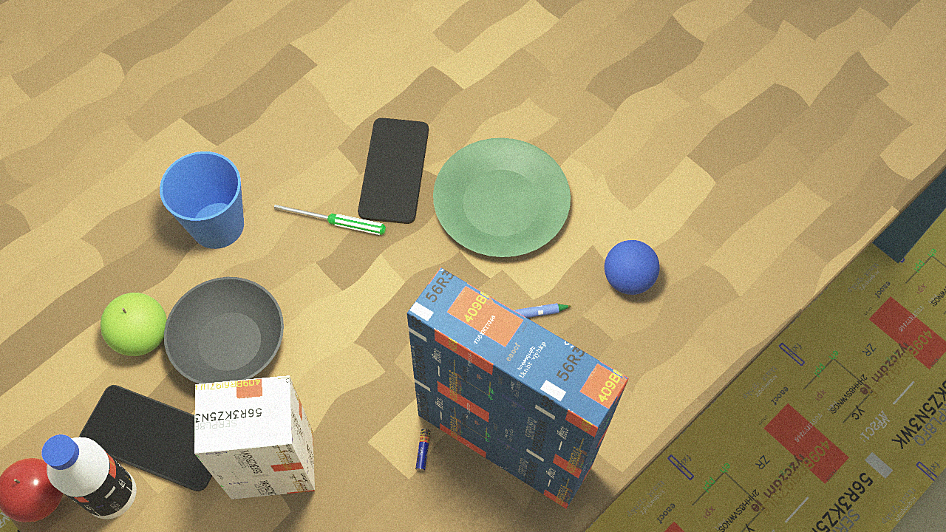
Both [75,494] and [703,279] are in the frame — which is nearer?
[75,494]

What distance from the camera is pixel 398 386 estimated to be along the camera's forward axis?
1.168 meters

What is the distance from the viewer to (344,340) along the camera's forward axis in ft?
3.908

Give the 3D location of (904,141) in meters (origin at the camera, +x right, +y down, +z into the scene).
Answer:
(0.544, -0.157, 1.319)

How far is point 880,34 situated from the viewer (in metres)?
1.394

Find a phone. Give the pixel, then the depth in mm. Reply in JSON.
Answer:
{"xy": [147, 436], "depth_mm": 1130}

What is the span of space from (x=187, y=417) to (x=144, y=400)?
0.053 metres

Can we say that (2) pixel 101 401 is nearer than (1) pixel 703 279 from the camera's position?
Yes

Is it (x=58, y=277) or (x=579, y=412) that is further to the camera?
(x=58, y=277)

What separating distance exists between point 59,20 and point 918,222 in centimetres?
153.8

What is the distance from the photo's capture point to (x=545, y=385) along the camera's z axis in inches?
34.32

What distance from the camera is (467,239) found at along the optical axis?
1.233 meters

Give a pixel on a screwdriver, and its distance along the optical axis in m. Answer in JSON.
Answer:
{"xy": [341, 221], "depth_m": 1.244}

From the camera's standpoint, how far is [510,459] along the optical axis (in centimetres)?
108.2

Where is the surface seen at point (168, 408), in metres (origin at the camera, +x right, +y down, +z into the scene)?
(-0.333, 0.155, 1.145)

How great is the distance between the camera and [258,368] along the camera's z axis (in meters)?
1.150

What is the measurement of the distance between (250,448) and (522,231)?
0.445m

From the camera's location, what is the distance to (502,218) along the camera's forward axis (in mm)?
1259

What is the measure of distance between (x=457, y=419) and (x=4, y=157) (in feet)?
2.203
